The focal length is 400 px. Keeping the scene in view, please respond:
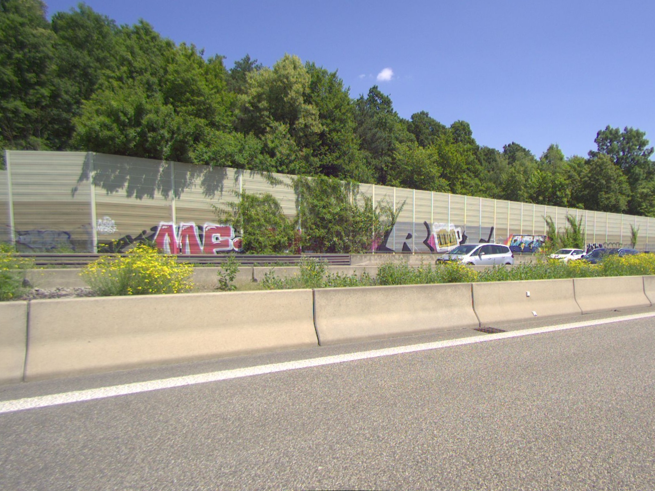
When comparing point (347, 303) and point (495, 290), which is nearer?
point (347, 303)

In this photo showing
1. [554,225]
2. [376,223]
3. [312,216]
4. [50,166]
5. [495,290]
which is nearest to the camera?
[495,290]

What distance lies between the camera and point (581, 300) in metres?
9.59

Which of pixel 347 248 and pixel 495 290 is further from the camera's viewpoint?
pixel 347 248

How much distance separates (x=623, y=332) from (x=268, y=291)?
643 centimetres

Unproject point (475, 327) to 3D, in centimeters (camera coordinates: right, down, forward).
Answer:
(277, 147, 738)

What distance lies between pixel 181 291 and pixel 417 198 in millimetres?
28794

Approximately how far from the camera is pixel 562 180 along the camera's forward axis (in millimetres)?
54386

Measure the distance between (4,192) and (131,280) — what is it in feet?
72.3

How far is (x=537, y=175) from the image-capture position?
5616 cm

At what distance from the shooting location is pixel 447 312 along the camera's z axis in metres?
7.48

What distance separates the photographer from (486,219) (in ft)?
121

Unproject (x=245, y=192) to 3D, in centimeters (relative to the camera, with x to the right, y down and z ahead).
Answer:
(-526, -323, 2616)

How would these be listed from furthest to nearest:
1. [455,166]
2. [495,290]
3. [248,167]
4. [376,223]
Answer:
[455,166] → [376,223] → [248,167] → [495,290]

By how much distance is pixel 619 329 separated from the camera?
24.3ft

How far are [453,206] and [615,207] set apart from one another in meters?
33.5

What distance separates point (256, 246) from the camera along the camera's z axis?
2606cm

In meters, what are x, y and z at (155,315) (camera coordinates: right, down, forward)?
(-2.17, 0.85, 5.20)

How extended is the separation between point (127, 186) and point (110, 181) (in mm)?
841

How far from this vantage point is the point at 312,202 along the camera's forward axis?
92.2ft

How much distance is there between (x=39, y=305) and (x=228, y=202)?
21555 millimetres

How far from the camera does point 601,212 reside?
4741cm

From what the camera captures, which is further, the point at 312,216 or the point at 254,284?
the point at 312,216
